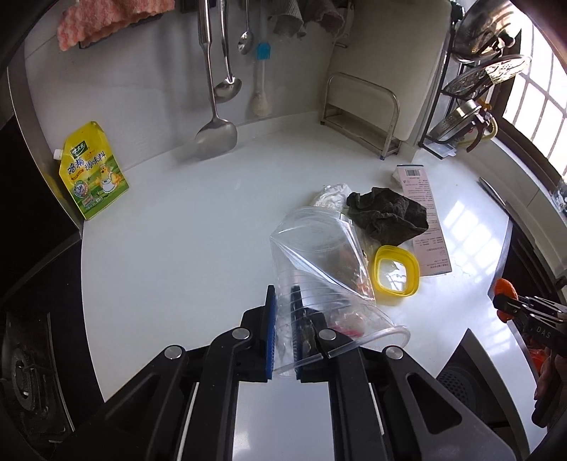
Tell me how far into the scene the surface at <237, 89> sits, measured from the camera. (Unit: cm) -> approximately 34.7 cm
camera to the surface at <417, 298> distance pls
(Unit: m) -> approximately 0.256 m
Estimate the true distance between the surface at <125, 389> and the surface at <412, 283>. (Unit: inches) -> approximately 12.6 in
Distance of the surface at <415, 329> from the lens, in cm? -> approximately 22.9 cm
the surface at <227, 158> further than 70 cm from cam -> no
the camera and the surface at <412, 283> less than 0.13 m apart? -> no
